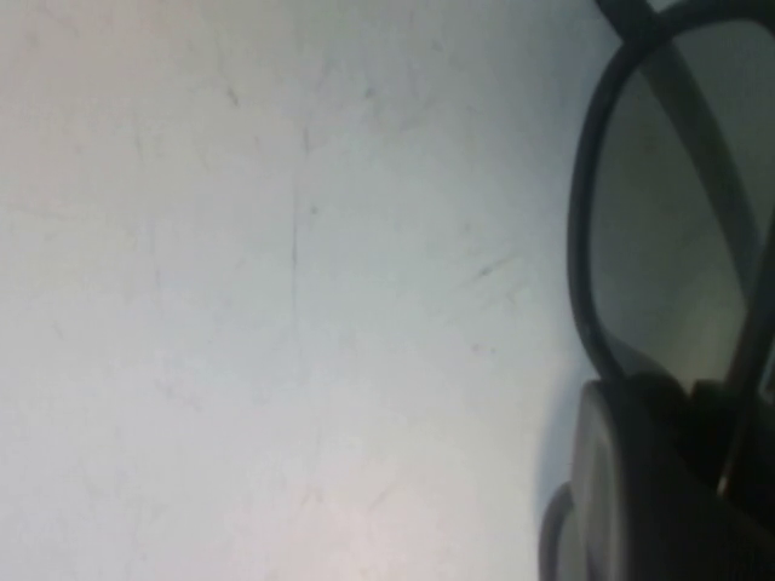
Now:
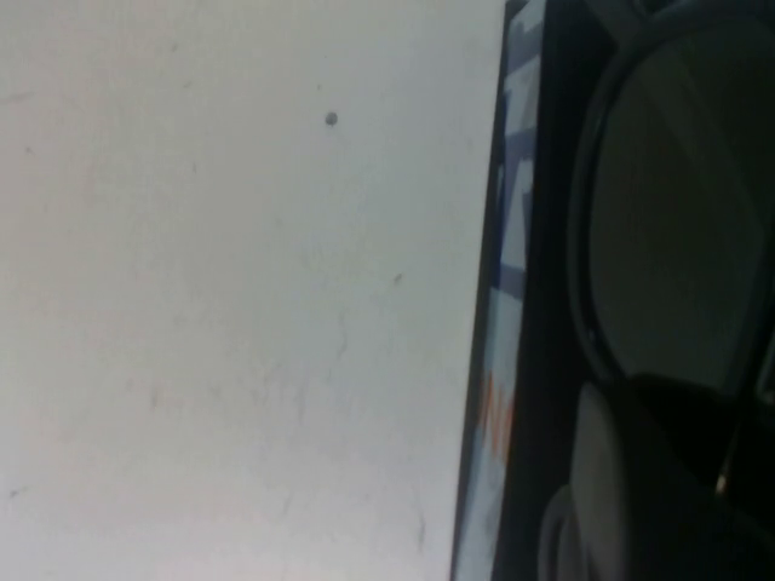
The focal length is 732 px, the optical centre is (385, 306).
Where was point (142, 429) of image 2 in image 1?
out of view
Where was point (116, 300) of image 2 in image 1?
out of view
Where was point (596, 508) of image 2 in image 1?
on the gripper
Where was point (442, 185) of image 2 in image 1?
out of view
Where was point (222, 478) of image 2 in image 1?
out of view
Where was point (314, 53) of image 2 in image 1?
out of view
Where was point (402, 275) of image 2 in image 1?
out of view
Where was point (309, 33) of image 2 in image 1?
out of view
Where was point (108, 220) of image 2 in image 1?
out of view
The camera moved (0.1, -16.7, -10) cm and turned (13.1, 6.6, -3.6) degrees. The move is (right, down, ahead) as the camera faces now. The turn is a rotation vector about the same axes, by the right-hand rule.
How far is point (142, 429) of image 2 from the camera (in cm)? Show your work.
In image 1: out of view, so can't triangulate
Depth ≈ 21.1 cm
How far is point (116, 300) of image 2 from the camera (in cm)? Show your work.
In image 1: out of view, so can't triangulate
Depth ≈ 20.8 cm
